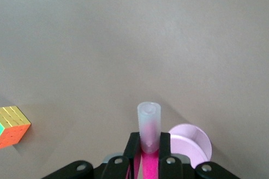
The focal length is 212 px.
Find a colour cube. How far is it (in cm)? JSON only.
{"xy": [8, 127], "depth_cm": 41.0}
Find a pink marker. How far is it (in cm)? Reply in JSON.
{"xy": [149, 129], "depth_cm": 14.2}
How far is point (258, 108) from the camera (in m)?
0.329
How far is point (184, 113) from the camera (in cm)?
36.2
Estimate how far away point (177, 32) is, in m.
0.371
